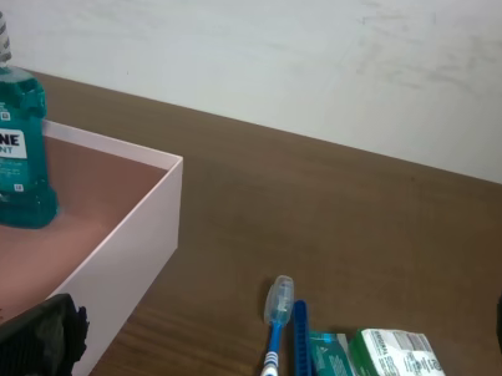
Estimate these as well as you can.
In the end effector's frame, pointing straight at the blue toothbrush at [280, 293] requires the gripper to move down.
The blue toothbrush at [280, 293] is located 9 inches from the end effector's fingertips.
